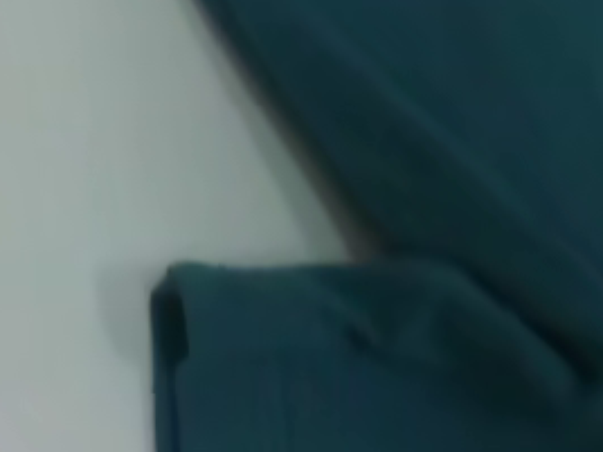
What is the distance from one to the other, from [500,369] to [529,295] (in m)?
0.016

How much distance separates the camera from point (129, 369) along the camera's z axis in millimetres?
241

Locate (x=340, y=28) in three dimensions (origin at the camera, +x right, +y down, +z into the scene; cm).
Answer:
(0.9, -4.4, 30.3)

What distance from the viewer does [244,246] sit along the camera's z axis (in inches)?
10.43

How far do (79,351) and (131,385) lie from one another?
0.011m

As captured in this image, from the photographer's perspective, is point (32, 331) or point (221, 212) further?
point (221, 212)

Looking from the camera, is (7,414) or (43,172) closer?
(7,414)

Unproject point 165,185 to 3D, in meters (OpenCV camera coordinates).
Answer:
(-0.026, -0.008, 0.266)

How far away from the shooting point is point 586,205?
0.300m

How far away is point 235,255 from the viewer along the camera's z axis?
26.3cm

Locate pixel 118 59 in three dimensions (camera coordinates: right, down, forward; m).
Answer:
(-0.037, -0.034, 0.278)

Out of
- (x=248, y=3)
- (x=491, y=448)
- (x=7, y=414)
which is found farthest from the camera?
(x=248, y=3)

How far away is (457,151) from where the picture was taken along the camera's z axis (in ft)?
0.959

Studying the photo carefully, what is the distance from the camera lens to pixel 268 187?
10.83 inches

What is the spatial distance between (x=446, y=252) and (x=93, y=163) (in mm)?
72

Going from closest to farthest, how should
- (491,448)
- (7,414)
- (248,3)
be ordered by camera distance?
(7,414), (491,448), (248,3)

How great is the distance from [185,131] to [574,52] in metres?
0.104

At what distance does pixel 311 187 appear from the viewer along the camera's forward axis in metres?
0.279

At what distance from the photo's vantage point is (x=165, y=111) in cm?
27.6

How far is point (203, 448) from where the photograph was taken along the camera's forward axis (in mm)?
235

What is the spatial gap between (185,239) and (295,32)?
0.061 m

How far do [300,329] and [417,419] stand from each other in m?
0.027
